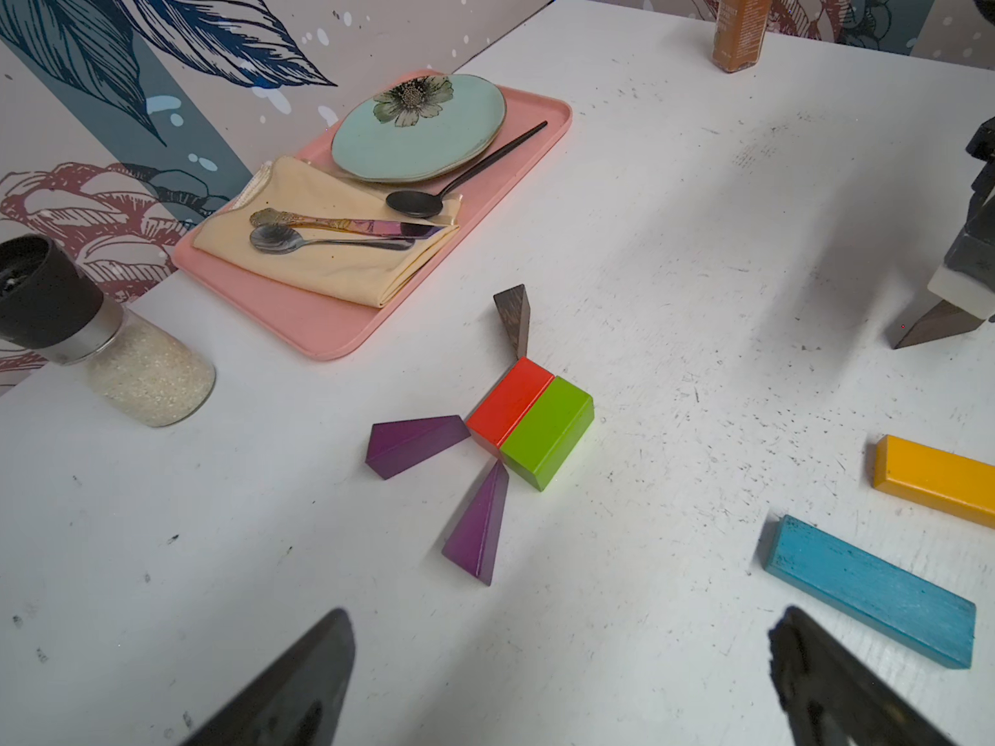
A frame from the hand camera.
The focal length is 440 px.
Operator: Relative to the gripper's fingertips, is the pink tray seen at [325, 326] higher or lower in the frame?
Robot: Higher
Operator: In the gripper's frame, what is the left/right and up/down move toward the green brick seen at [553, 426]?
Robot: Left: 5 mm, down: 60 mm
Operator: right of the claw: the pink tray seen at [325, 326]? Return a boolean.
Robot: False
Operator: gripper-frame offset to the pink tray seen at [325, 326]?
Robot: Left: 202 mm, down: 44 mm, forward: 290 mm
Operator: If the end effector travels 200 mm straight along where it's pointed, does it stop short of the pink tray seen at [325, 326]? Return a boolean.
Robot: True
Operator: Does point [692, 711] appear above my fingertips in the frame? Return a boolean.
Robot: False
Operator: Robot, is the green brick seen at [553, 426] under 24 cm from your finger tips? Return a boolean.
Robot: True
